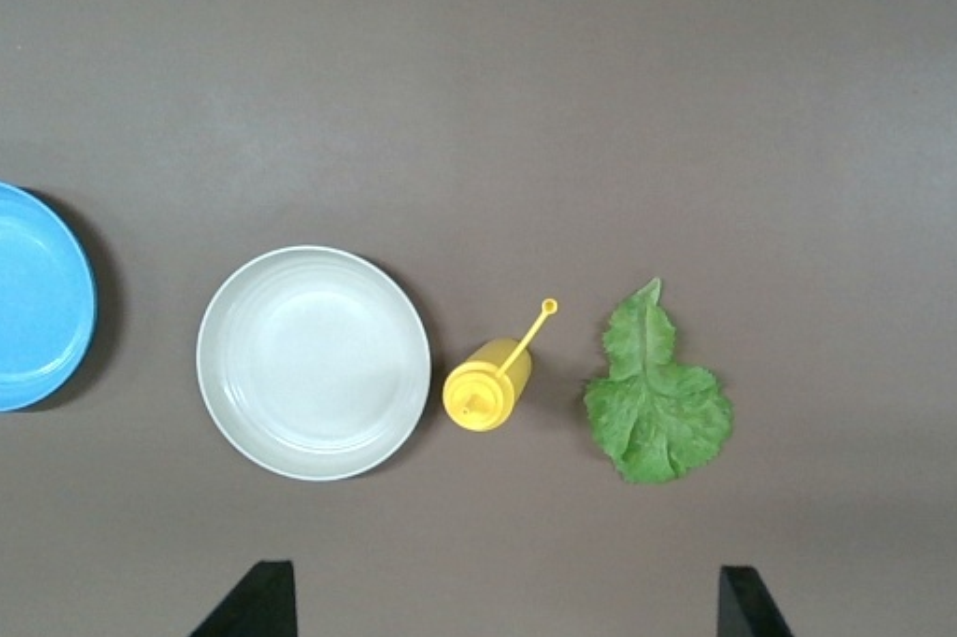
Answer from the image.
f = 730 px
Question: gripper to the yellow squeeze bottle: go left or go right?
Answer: Left.

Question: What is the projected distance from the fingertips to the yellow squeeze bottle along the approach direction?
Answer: 301 mm.

